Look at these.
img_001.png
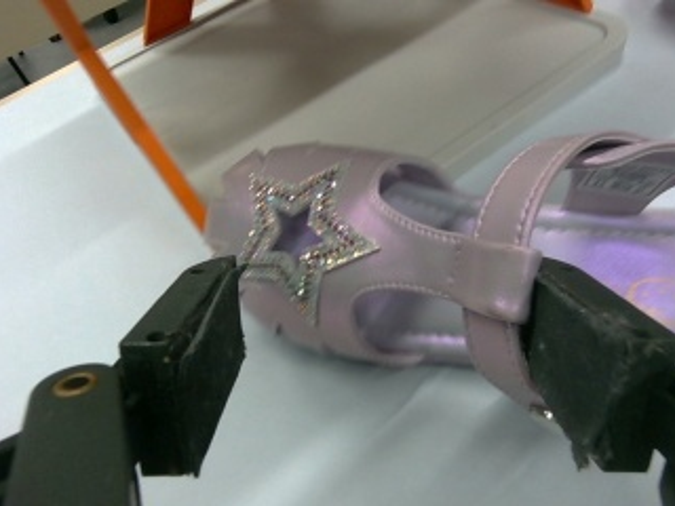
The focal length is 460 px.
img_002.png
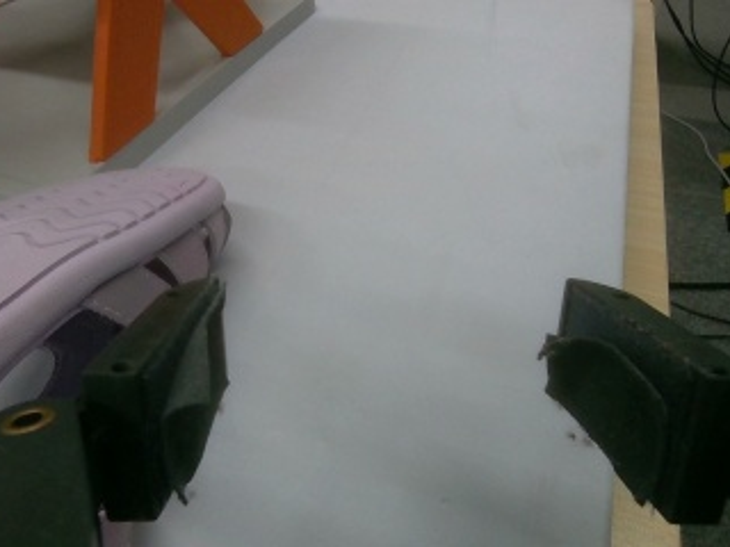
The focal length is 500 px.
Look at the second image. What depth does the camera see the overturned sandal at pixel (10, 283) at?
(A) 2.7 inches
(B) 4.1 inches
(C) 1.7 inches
B
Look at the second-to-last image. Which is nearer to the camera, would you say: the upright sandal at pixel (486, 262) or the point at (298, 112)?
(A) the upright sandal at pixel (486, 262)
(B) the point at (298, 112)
A
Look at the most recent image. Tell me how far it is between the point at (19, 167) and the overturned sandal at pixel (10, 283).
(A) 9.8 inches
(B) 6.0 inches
B
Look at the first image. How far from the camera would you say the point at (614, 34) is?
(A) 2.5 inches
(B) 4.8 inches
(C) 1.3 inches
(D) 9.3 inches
D
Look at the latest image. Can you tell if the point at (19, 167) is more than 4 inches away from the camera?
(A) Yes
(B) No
A
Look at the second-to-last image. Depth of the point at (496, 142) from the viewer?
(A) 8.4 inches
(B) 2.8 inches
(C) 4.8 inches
A
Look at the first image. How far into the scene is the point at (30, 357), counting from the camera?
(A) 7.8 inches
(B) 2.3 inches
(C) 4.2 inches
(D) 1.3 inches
A
